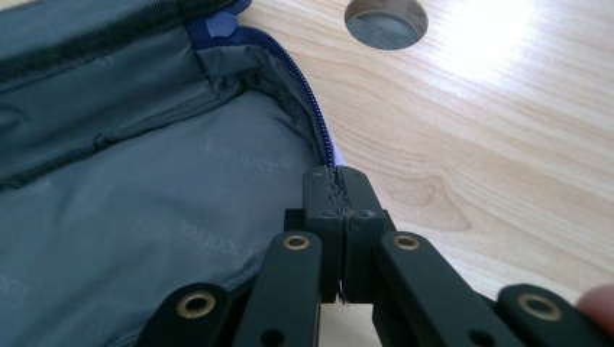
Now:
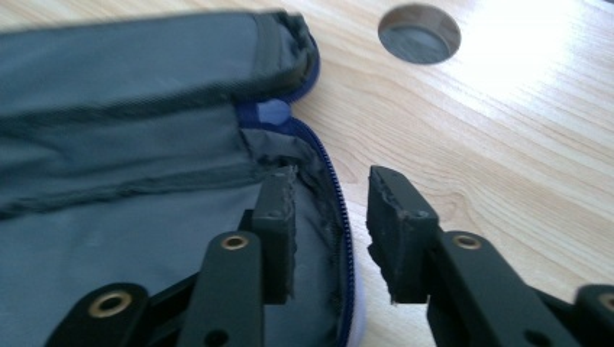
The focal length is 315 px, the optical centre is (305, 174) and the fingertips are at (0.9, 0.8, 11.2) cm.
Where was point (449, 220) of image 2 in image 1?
[428, 204]
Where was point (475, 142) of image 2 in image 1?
[449, 123]
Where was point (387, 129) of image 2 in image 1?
[360, 117]
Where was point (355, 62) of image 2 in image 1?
[323, 52]
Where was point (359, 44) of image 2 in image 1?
[326, 33]
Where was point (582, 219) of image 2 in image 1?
[558, 191]
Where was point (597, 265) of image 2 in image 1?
[576, 236]
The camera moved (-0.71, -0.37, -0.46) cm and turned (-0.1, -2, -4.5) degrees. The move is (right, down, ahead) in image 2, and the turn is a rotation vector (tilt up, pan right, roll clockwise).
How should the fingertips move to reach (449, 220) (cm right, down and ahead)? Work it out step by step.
In image 1: (428, 204)
Lens distortion: small
Corrected for the turn = (428, 204) rotated by (0.1, 2, 4.5) degrees = (438, 214)
Shift in x = 438 − 449 = -11 px
Pixels from centre = 438 − 305 = 133 px
Depth = (focal length × move right − pixels from centre × move ahead) ÷ shift = (315 × (-0.71) − 133 × (-0.46)) ÷ (-11) = (-223.65 − (-61.18)) ÷ (-11) = -162.47 ÷ (-11) = 14.8 cm
Right of the camera = (x − centre x) × depth ÷ focal length = (449 − 305) × 14.8 ÷ 315 = 6.8 cm
Down from the camera = (y − centre y) × depth ÷ focal length = (220 − 174) × 14.8 ÷ 315 = 2.2 cm
From the fingertips = (right, down, depth) − fingertips = (6.8, 2.2, 14.8) − (0.9, 0.8, 11.2) = (5.9, 1.4, 3.6) cm
If I closed now, would that point be between the fingertips? no
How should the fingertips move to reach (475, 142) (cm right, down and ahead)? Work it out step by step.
In image 1: (449, 123)
Lens distortion: small
Corrected for the turn = (449, 123) rotated by (0.1, 2, 4.5) degrees = (466, 134)
Shift in x = 466 − 475 = -9 px, too small to triangulate
Depth ≈ 16.4 cm
Right of the camera = (x − centre x) × depth ÷ focal length = (475 − 305) × 16.4 ÷ 315 = 8.9 cm
Down from the camera = (y − centre y) × depth ÷ focal length = (142 − 174) × 16.4 ÷ 315 = -1.7 cm
From the fingertips = (right, down, depth) − fingertips = (8.9, -1.7, 16.4) − (0.9, 0.8, 11.2) = (8.0, -2.5, 5.2) cm
If I closed now, would that point be between the fingertips? no
